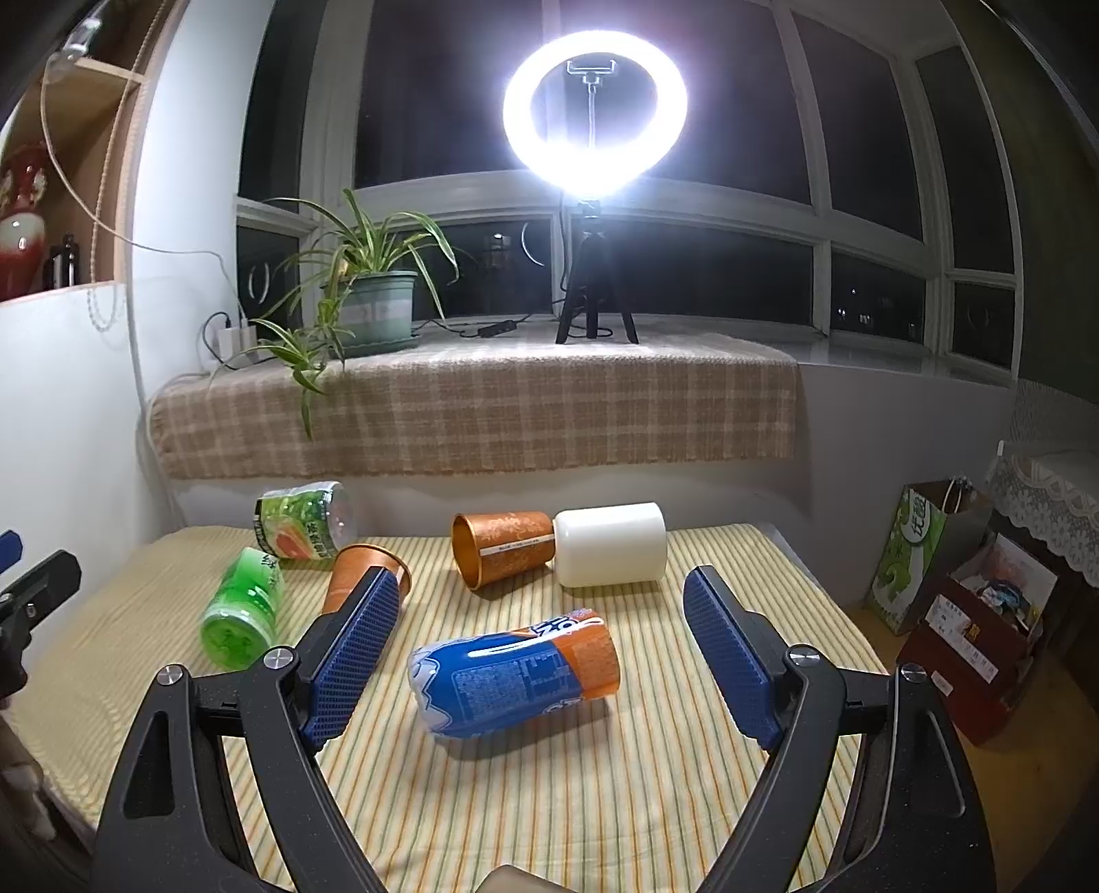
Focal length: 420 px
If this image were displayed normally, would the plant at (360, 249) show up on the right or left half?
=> left
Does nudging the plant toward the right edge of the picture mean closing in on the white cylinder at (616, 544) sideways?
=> yes
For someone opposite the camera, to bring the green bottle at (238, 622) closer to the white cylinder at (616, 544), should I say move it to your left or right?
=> left
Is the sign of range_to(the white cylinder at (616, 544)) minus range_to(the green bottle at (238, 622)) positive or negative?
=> positive
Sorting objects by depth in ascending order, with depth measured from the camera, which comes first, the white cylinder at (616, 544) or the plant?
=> the white cylinder
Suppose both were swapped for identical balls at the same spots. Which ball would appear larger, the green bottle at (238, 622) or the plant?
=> the green bottle
